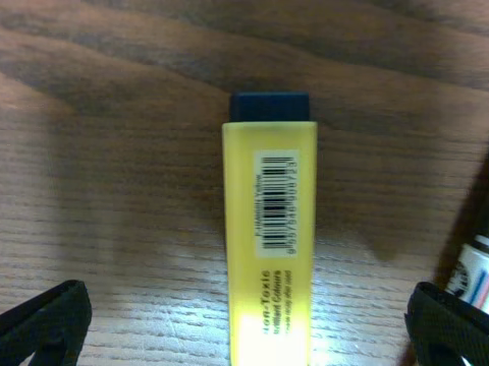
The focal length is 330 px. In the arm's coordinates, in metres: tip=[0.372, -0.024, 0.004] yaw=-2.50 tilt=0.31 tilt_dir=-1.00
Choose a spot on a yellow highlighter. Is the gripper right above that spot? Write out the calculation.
Yellow highlighter: at (269, 130)
Going straight down, the gripper lands at: (242, 300)
Offset right in the image ≈ 0.007 m
Offset up in the image ≈ 0.048 m
Image right, in the arm's axes = (cos(yaw), sin(yaw)) = (cos(-2.50), sin(-2.50)) = (-0.801, -0.598)
Image up, in the arm's axes = (-sin(yaw), cos(yaw)) = (0.598, -0.801)
Move = offset right · image right + offset up · image up = 0.007 · (-0.801, -0.598) + 0.048 · (0.598, -0.801) = (0.023, -0.043) m
New position = tip + move = (0.372, -0.024) + (0.023, -0.043) = (0.395, -0.067) m
Distance to move = √(0.023² + (-0.043)²) = 0.049 m
Lined up (within 0.02 m)? 0.049 ≥ 0.02, so no
